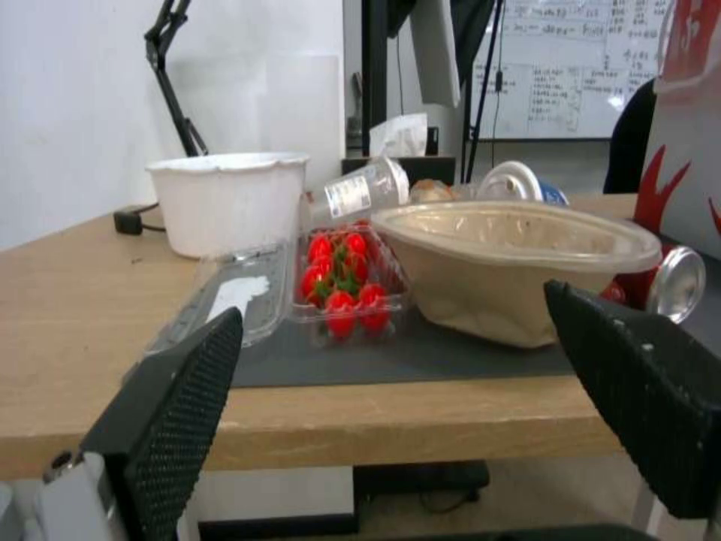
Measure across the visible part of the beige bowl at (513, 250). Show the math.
Physical size: about 11.7 cm
Edges: (497, 340), (522, 201)
Size in pixels = sqrt((522 - 497)^2 + (340 - 201)^2) = 141 px
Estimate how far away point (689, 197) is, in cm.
45.1
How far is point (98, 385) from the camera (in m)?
0.236
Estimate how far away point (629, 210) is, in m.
0.646
